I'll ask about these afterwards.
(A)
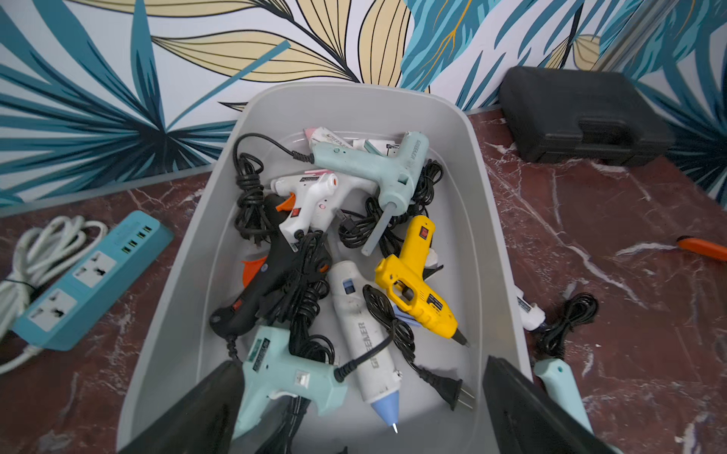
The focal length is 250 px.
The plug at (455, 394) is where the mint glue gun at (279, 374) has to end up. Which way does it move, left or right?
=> right
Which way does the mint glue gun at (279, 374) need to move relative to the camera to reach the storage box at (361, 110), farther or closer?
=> farther
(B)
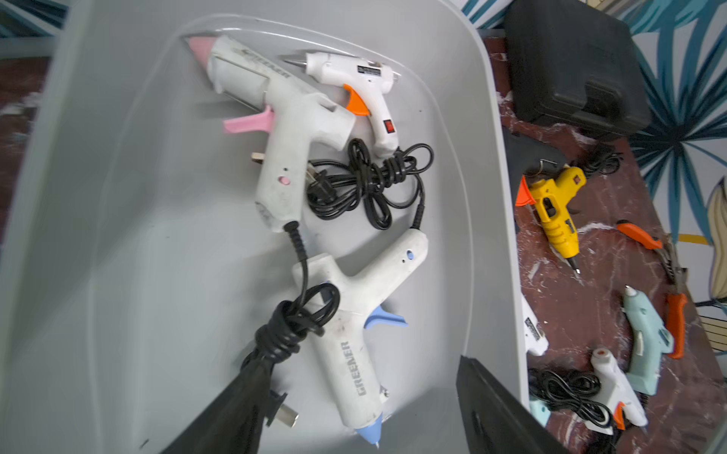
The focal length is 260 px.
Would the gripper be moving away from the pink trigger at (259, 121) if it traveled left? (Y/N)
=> N
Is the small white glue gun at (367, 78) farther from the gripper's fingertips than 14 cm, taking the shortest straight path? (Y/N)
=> Y
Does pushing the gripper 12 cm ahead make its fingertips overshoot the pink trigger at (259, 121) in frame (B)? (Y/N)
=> N
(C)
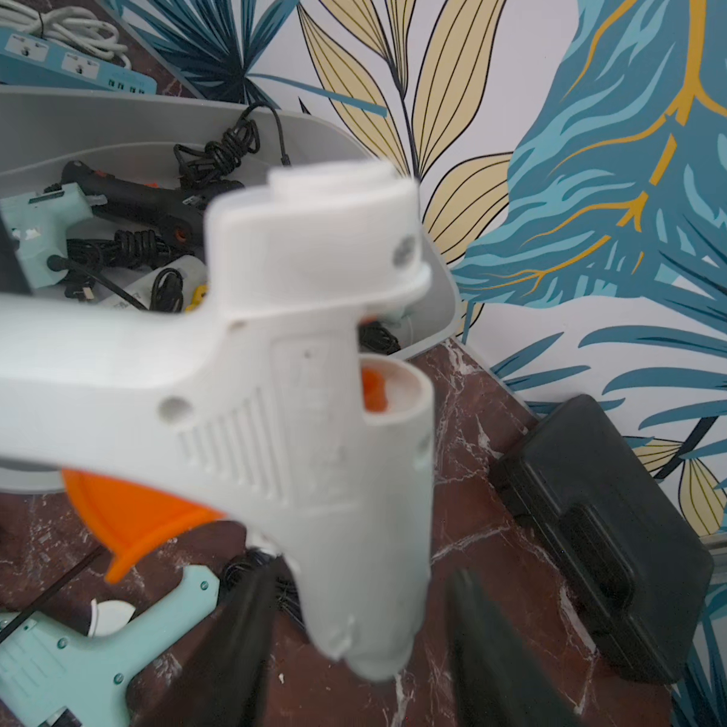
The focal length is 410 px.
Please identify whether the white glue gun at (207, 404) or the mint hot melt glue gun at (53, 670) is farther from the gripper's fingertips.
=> the mint hot melt glue gun
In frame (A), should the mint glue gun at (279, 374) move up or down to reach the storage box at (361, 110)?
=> up
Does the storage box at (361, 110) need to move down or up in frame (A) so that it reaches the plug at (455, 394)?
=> down
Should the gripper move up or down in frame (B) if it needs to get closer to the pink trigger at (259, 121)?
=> up
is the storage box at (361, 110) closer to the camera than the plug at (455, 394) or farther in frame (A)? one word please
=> farther
